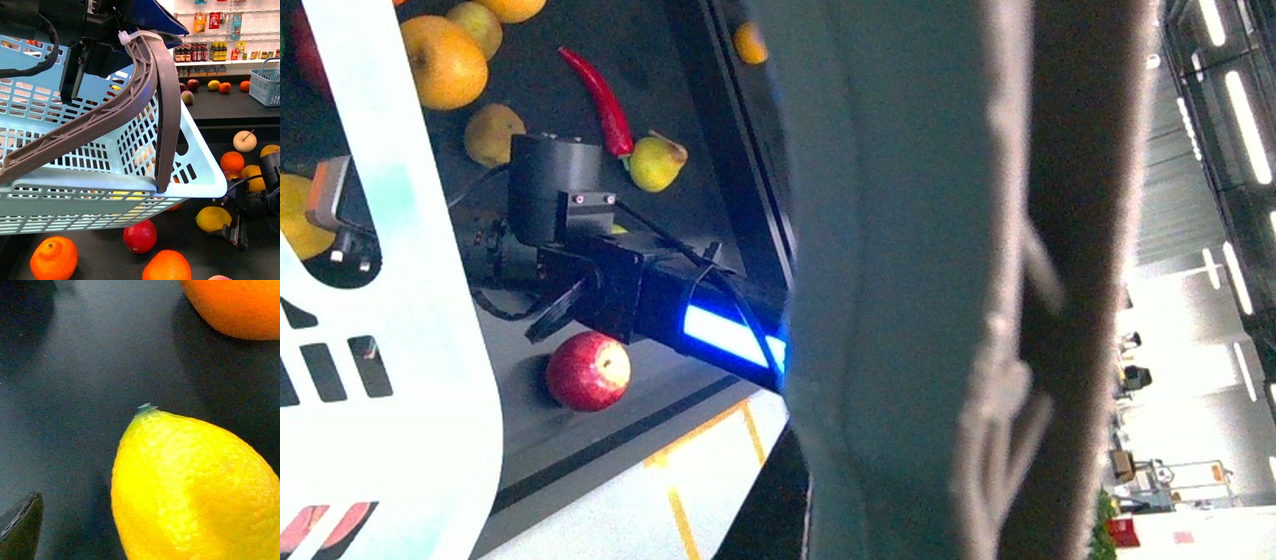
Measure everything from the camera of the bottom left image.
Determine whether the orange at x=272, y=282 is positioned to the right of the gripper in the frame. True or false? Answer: True.
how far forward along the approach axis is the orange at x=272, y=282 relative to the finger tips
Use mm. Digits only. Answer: 58
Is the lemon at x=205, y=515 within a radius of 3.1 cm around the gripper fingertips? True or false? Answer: True.
